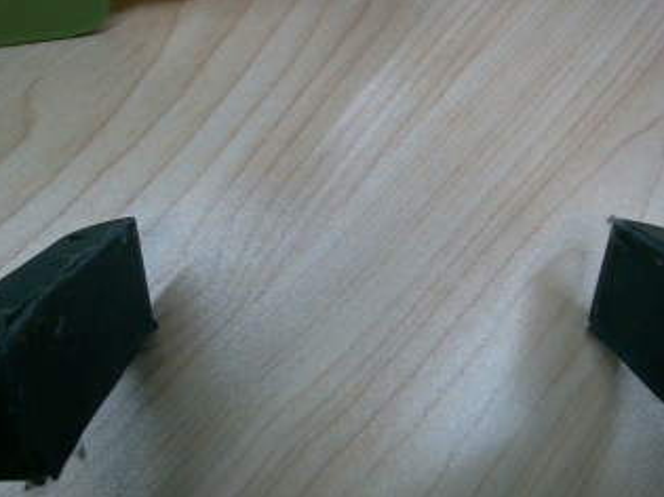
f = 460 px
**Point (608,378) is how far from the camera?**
Relative to the camera, point (608,378) sits at a depth of 3.7in.

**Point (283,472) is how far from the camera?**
Relative to the camera, point (283,472) sits at a depth of 3.4in.

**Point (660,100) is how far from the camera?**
Relative to the camera, point (660,100) sits at a depth of 4.7in.

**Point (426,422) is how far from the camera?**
Relative to the camera, point (426,422) sits at a depth of 3.5in.

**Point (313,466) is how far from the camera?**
Relative to the camera, point (313,466) sits at a depth of 3.4in.

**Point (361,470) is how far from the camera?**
Relative to the camera, point (361,470) sits at a depth of 3.4in.

